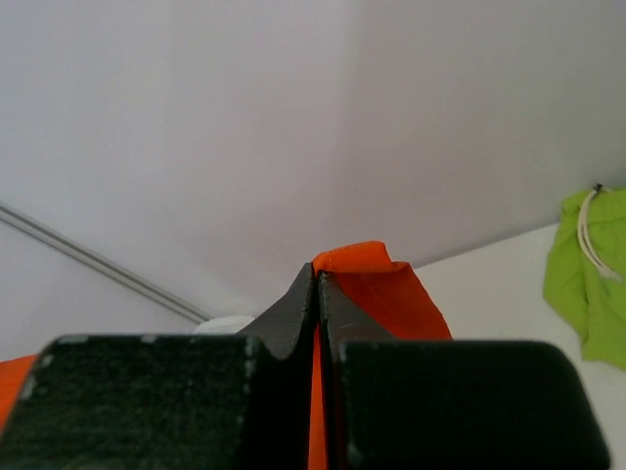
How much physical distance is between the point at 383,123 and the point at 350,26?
134 mm

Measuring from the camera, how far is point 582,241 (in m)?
0.541

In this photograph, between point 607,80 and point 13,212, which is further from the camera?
point 13,212

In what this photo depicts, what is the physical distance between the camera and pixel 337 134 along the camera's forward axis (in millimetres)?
542

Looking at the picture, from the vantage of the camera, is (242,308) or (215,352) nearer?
(215,352)

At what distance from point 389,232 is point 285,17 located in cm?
39.4

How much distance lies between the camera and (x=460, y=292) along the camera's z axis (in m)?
0.682

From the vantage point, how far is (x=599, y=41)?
408mm

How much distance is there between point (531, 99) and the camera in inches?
18.37

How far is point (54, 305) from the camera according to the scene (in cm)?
81.5

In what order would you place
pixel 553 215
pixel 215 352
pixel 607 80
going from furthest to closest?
pixel 553 215, pixel 607 80, pixel 215 352

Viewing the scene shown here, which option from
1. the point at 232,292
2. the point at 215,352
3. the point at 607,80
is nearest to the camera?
the point at 215,352

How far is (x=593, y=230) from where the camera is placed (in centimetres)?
54.1

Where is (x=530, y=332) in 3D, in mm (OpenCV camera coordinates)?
(317, 141, 564)

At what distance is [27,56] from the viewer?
1.644 ft

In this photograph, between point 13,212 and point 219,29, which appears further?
point 13,212

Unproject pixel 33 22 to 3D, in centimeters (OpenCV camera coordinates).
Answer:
(-34.8, -26.3, 46.4)

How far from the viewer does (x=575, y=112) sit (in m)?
0.473

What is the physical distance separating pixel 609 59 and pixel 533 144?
123 millimetres

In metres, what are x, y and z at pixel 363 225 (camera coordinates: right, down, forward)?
(0.082, -0.021, 0.686)

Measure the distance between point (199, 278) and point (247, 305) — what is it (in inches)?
5.97

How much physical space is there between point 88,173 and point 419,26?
1.918 ft

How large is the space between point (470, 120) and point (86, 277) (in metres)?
0.865
